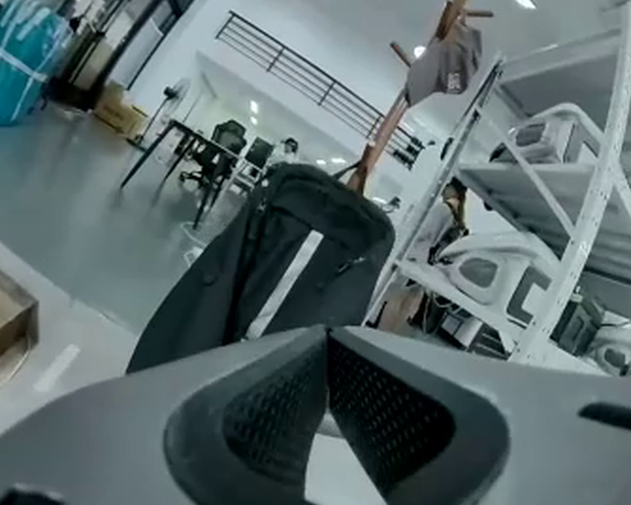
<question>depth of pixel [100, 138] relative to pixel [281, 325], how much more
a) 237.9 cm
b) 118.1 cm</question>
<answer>a</answer>
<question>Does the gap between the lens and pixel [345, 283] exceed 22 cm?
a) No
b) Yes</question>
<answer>b</answer>
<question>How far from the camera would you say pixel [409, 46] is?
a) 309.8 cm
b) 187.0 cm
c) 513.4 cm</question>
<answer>c</answer>
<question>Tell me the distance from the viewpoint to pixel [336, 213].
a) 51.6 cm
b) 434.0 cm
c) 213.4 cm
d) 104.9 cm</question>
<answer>a</answer>
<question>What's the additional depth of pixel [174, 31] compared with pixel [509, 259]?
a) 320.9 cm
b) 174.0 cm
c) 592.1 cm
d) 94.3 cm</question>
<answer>a</answer>
